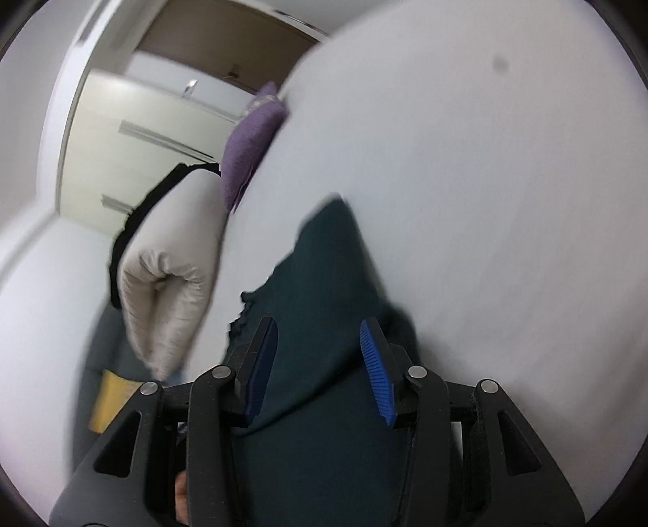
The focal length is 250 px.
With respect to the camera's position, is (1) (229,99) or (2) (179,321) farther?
(1) (229,99)

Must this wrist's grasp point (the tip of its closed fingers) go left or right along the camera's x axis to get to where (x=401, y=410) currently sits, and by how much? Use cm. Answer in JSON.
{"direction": "right", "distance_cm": 2.2}

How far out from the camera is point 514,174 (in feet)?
0.347

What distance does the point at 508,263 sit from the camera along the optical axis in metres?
0.105

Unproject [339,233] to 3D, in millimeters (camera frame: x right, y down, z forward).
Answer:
(18, -29, 228)

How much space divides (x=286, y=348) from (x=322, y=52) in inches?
35.00

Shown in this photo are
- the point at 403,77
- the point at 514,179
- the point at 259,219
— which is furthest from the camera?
the point at 259,219

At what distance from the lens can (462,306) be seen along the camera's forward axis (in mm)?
125

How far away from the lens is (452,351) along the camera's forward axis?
12.2 centimetres

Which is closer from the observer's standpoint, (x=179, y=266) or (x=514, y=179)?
(x=514, y=179)

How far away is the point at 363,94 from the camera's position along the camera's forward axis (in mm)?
293

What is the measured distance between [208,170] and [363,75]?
1105mm

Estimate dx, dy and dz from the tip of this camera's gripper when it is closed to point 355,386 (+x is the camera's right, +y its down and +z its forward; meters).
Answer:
(0.025, 0.053, 0.039)

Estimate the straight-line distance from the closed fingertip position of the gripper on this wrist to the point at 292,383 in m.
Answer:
0.120

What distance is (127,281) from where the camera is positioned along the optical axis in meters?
0.692

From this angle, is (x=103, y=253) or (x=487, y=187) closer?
(x=487, y=187)

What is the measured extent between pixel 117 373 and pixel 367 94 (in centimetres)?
185.1

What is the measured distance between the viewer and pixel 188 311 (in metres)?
0.780

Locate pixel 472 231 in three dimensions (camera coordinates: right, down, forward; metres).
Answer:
(0.090, -0.020, 0.129)

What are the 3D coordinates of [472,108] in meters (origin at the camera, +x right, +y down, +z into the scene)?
(0.114, -0.117, 0.135)

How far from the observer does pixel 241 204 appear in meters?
0.795

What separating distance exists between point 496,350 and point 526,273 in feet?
0.137

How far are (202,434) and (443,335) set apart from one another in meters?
0.131

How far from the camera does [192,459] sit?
3.8cm

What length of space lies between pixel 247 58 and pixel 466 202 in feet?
9.223

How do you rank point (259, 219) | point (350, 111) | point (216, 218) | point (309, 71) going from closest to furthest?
point (350, 111), point (259, 219), point (309, 71), point (216, 218)

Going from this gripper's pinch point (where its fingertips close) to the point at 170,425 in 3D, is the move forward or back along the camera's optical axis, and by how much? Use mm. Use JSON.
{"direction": "back", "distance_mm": 72}
